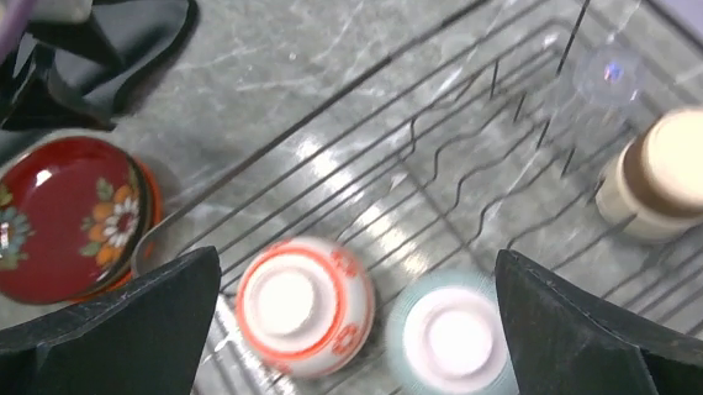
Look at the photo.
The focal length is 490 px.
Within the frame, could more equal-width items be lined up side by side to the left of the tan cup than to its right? yes
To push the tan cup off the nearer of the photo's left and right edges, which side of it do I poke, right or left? left
